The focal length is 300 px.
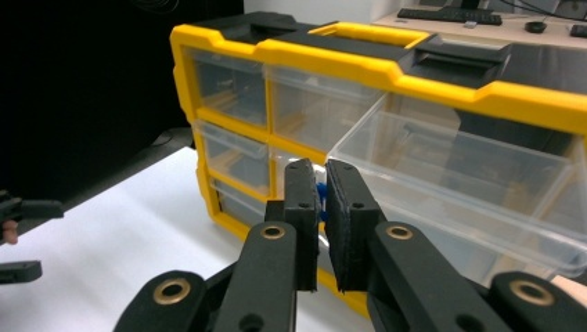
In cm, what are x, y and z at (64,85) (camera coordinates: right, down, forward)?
(-90.4, -32.0, 118.1)

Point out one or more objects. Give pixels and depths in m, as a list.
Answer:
- drawer (457, 172): 0.209 m

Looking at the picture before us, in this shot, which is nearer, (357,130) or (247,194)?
(357,130)

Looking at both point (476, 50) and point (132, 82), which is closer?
point (476, 50)

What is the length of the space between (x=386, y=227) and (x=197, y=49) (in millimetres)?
319

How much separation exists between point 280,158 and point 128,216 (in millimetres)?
354

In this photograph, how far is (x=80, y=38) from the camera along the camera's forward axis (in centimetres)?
117.0

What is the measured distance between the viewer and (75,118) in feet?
4.147

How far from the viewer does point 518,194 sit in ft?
0.629

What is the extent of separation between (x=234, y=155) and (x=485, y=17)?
4.765 feet

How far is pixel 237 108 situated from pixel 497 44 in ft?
3.790

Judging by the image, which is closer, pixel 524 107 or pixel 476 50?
pixel 524 107

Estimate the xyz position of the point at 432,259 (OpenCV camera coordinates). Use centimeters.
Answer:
(2.9, 1.9, 6.1)

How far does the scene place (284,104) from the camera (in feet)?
0.997

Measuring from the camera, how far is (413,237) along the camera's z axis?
0.069m

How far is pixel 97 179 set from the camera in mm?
1450

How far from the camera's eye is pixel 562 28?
3.966 ft

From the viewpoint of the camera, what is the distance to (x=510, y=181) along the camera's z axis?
0.622 ft
